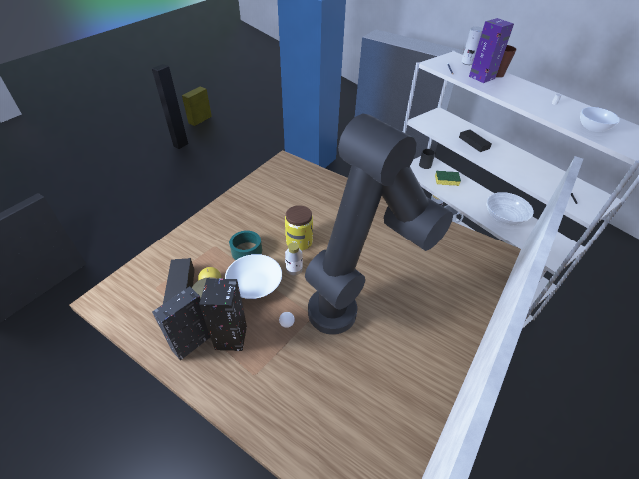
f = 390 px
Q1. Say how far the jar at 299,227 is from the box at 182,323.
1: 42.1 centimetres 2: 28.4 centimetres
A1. 1: 42.1 centimetres

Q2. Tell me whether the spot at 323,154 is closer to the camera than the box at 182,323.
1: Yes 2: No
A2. 2: No

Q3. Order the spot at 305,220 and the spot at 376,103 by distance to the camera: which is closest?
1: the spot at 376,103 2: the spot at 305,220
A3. 2: the spot at 305,220

